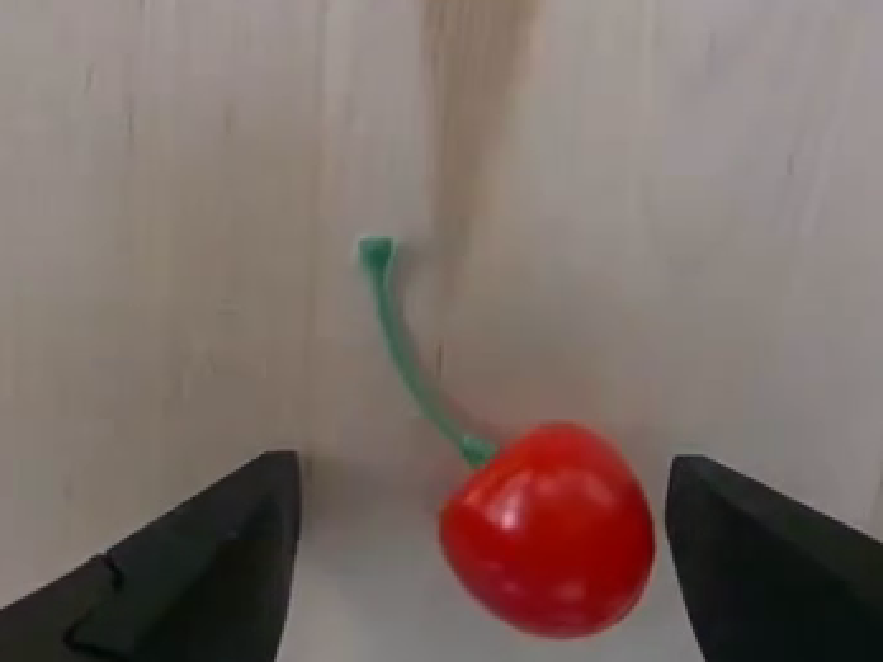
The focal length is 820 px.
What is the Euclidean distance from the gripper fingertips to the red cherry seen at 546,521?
The fingertips are 1.3 cm from the red cherry seen at 546,521.
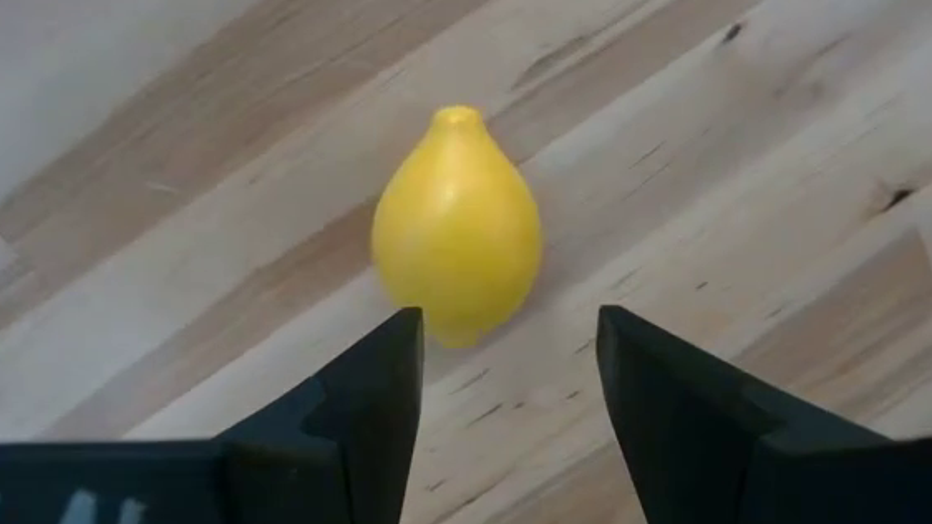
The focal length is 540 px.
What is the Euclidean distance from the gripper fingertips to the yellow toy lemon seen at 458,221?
The fingertips are 3.8 cm from the yellow toy lemon seen at 458,221.
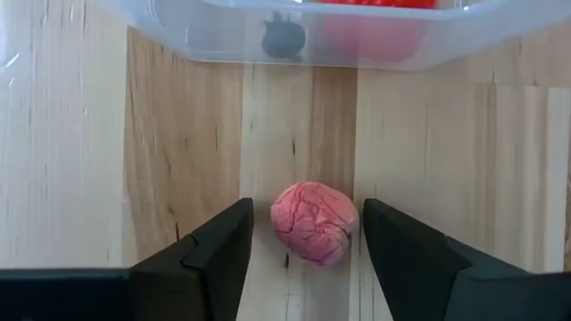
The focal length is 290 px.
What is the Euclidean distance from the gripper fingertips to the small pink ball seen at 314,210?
The fingertips are 1.7 cm from the small pink ball seen at 314,210.
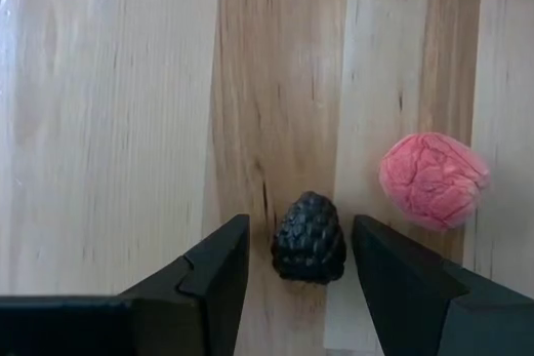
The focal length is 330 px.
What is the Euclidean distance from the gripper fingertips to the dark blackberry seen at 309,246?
The fingertips are 1.4 cm from the dark blackberry seen at 309,246.
